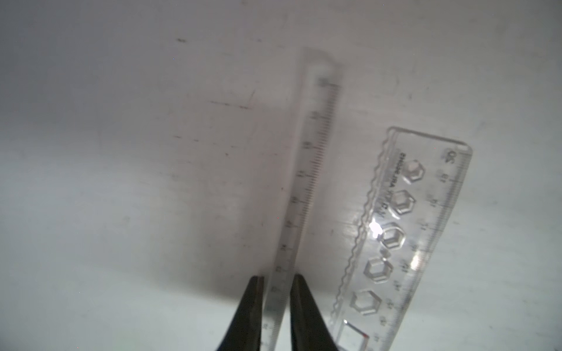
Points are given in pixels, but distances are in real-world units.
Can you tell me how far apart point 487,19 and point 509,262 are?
0.091m

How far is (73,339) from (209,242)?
0.349 ft

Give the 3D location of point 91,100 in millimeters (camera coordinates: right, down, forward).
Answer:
(-77, -28, 81)

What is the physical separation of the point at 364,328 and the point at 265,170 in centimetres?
9.0

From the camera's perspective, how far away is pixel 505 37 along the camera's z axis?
2.59 inches

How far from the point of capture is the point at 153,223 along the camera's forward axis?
93 mm

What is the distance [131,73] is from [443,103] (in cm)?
11.9

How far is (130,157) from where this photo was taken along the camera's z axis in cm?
8.6

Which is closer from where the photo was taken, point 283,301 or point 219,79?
point 219,79

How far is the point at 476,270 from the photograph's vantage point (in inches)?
3.40

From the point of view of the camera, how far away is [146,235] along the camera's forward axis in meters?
0.094

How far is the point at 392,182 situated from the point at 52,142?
0.485ft

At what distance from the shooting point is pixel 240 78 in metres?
0.075

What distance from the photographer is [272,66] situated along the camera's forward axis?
73 mm

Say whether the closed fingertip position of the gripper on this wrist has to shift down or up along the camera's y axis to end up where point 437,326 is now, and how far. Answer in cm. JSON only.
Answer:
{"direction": "down", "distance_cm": 1.9}

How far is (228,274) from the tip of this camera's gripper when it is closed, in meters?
0.025

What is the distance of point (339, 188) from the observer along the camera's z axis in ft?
0.271

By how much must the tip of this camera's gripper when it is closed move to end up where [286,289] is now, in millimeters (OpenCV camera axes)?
(4, 3, 1)

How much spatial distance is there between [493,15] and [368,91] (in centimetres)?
4.3

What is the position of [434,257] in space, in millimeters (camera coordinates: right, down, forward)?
(69, 35, 87)

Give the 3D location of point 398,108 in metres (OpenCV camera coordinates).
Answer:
(0.045, -0.022, 0.073)

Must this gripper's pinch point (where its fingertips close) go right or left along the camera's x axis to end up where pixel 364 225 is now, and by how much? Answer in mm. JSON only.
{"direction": "right", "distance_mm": 37}

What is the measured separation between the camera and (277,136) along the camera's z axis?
0.079 metres

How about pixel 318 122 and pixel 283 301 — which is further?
pixel 283 301
